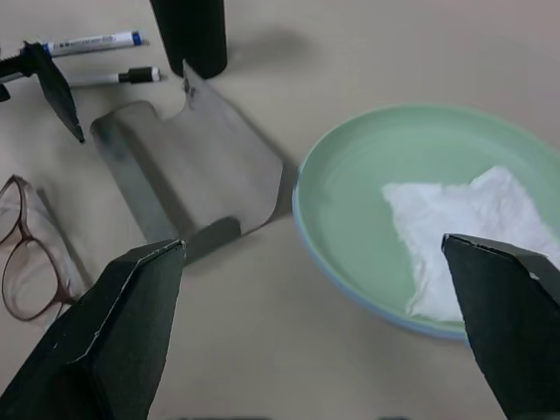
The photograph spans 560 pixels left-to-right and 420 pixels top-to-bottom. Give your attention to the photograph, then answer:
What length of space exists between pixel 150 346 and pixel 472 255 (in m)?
0.072

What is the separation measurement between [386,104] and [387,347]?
22.7 cm

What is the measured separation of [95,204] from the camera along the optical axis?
294 mm

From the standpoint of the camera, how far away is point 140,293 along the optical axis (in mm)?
73

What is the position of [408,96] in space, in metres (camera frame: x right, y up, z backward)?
(0.121, 0.107, -0.372)

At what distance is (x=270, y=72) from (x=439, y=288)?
0.267 m

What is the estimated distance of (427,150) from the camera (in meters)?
0.311

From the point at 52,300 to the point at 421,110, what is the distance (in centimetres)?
30.7

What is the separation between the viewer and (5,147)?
34.0 cm

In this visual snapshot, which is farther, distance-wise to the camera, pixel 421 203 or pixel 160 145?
pixel 160 145

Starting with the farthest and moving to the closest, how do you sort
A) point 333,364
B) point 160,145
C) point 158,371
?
1. point 160,145
2. point 333,364
3. point 158,371

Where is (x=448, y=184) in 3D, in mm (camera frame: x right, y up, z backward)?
(124, 19, -292)

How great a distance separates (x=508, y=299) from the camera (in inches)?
3.01

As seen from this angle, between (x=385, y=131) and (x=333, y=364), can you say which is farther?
(x=385, y=131)

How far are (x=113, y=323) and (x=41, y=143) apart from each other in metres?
0.340

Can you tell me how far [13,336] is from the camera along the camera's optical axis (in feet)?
0.791

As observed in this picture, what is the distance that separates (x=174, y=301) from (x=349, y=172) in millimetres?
223

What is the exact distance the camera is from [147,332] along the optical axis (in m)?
0.076

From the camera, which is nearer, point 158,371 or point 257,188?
point 158,371

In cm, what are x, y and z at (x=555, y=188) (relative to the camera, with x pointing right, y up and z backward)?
(19.4, 1.5, -28.0)

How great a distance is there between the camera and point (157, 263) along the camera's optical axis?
0.084 meters

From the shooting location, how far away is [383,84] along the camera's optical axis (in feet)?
1.255

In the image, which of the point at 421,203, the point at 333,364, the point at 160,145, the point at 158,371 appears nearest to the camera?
the point at 158,371
